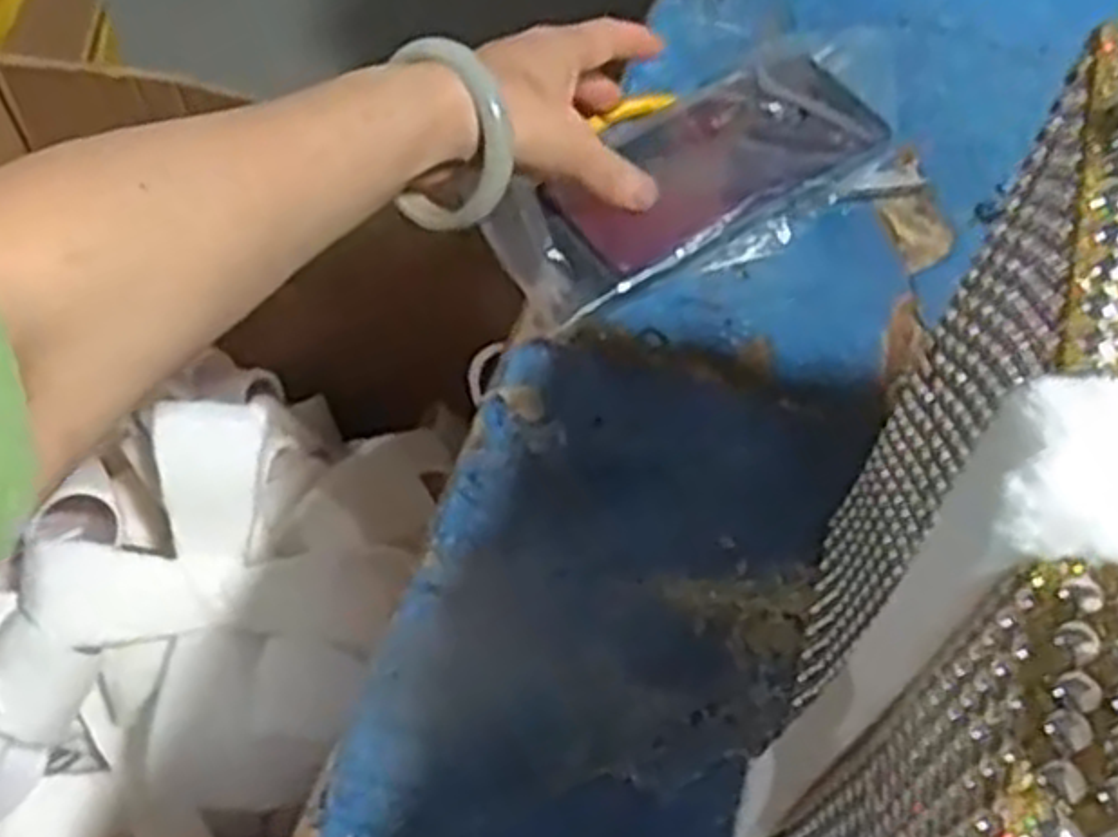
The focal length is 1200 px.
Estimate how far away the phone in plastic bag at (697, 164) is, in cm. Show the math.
Edge pixels: (502, 268), (880, 113)
Real size ≈ 20.5 cm
Apparent size = √((880 - 502)² + (268 - 113)²) = 409 px
Depth = focal length · real size / apparent size = 1200 · 20.5 / 409 = 60.1 cm
